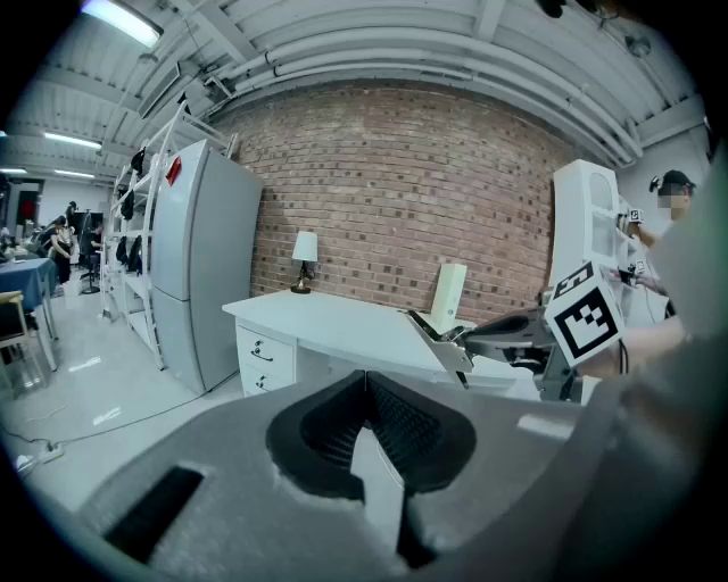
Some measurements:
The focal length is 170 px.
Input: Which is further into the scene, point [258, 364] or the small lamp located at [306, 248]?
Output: The small lamp located at [306, 248].
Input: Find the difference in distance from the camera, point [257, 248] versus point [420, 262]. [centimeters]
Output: 17.5 centimeters.
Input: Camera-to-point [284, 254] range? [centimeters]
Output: 116.5 centimeters.
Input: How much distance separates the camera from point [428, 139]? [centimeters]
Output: 89.2 centimeters.
